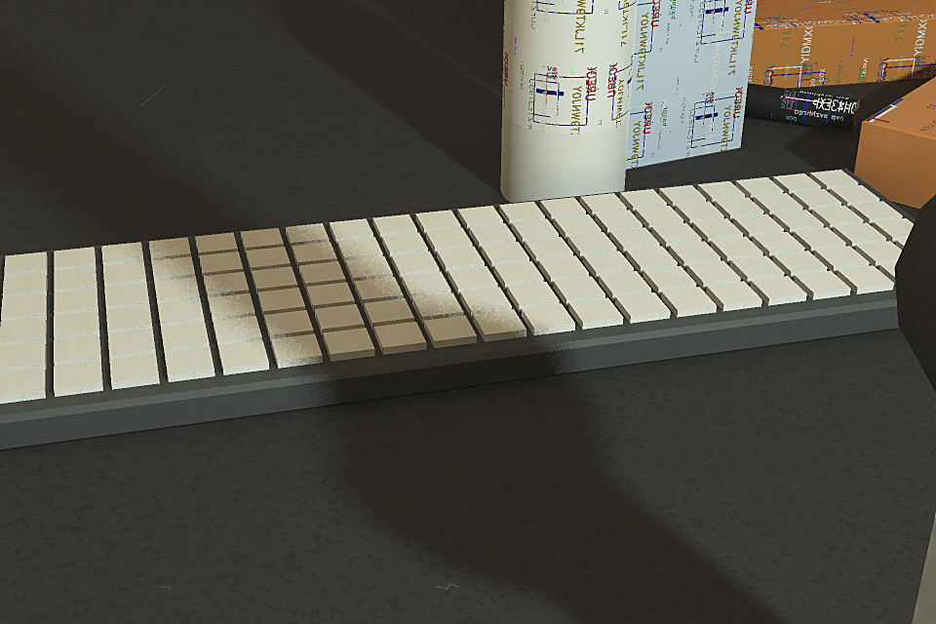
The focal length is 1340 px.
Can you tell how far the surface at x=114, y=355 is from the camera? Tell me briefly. Roughly 476 millimeters from the viewpoint.
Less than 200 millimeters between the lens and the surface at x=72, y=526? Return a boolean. false
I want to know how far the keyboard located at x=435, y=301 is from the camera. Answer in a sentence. It's 513 millimeters away.
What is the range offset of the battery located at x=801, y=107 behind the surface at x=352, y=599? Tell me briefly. About 334 millimeters.
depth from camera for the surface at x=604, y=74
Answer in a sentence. The surface at x=604, y=74 sits about 597 millimeters away.
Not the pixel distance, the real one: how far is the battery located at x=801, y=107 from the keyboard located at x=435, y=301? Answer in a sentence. It comes to 303 millimeters.
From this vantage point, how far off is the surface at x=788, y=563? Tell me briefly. Depth: 403 millimeters.
